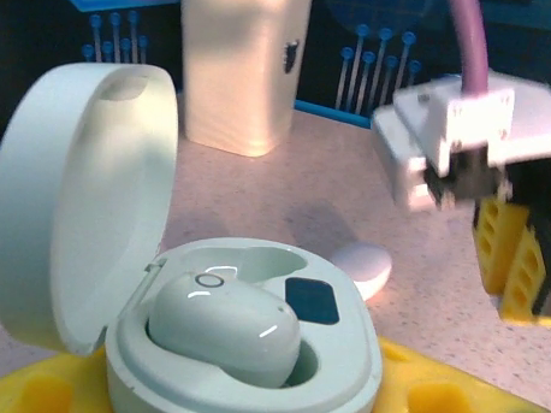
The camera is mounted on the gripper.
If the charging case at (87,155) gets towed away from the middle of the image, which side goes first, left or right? Left.
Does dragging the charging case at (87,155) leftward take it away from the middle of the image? Yes.
